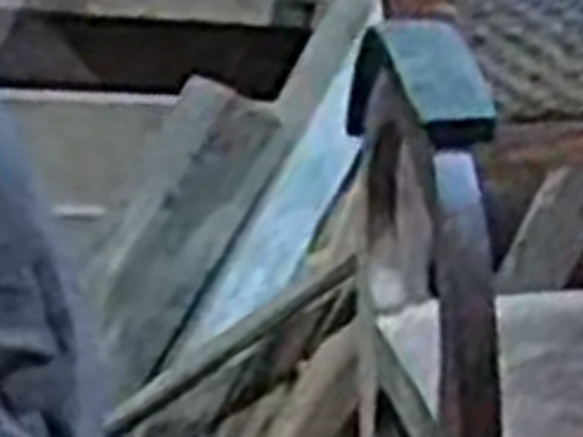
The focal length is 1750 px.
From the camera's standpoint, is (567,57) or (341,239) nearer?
(567,57)

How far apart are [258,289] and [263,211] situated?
0.321 ft

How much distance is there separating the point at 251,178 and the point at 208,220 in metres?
0.082

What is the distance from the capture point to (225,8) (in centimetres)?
210.1

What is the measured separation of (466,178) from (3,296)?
297 millimetres

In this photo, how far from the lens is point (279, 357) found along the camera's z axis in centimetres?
200.4

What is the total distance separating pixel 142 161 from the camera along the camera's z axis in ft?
6.611

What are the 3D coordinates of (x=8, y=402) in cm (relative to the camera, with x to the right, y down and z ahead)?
(-17.7, 11.6, 112.8)

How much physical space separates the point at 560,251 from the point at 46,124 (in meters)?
0.624

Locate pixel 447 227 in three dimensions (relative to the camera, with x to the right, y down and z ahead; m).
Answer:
(0.096, 0.006, 1.081)

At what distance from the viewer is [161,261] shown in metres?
1.958

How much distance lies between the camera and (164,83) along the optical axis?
206.5 cm

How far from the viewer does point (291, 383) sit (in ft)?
6.530

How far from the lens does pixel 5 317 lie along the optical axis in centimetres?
110.9

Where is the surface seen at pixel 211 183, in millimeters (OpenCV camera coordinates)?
(-89, -40, 1967)

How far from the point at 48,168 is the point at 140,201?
12.4cm

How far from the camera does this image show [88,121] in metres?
2.049

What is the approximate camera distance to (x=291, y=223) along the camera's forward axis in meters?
2.000

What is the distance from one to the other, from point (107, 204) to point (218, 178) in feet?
0.441
